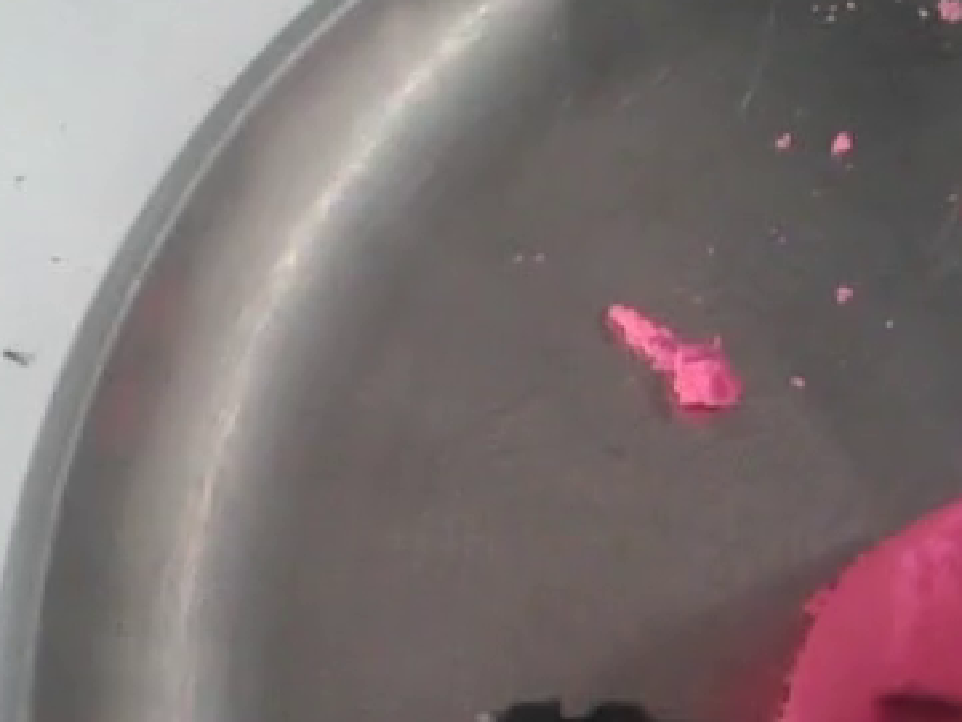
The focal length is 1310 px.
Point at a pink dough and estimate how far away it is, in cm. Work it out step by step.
Pixel: (699, 374)
Edge pixels: (646, 315), (728, 406)
Apparent size = √((728 − 646)² + (406 − 315)²) = 122 px
Real size ≈ 1.6 cm
Depth = focal length × real size ÷ apparent size = 1310 × 1.6 ÷ 122 = 17.2 cm
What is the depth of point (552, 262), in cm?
16.9
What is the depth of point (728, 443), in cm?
16.6
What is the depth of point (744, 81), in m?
0.187
